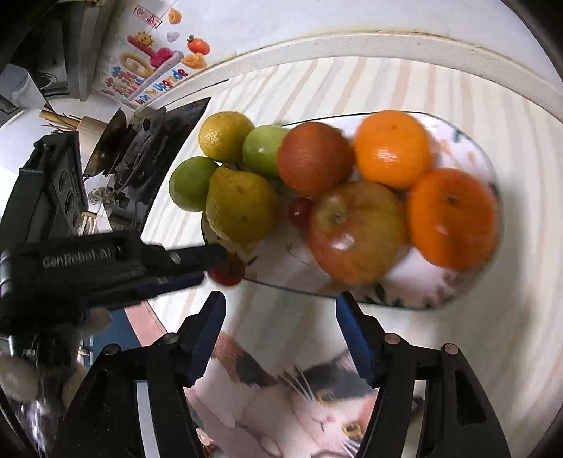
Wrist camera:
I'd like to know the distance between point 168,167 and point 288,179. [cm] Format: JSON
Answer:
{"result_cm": 33.7}
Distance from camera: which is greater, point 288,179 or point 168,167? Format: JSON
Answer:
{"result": "point 168,167"}
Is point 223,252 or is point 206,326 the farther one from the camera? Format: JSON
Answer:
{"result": "point 223,252"}
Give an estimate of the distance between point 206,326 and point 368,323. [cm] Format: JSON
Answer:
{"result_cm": 7.1}
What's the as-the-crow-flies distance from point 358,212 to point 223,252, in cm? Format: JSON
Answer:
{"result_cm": 8.8}
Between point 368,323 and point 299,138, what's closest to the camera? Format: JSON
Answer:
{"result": "point 368,323"}
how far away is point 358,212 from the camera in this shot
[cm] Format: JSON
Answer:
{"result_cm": 10.5}
